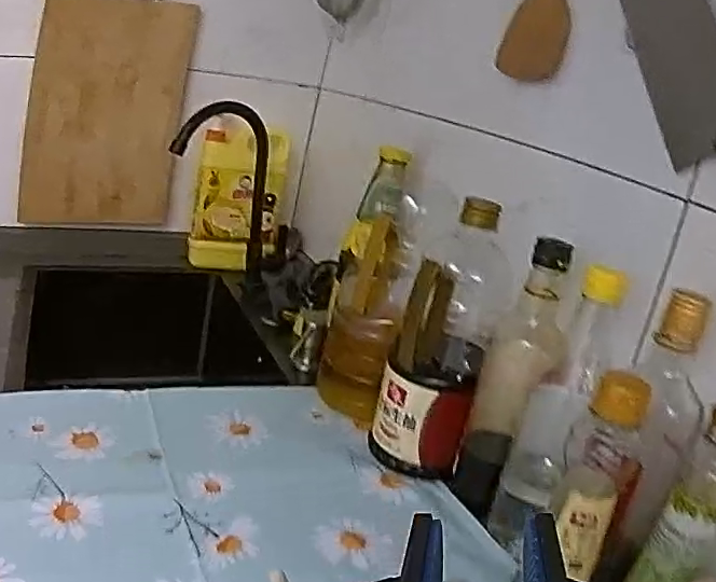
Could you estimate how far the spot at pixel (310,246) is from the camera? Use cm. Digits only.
111.2

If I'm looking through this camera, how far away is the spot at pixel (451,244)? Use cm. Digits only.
58.5

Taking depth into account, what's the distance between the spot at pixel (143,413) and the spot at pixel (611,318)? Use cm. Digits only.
44.6

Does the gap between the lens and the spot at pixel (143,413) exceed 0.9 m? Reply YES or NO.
NO

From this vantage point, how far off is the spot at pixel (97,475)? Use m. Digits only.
0.523

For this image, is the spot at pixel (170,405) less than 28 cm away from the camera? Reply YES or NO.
NO

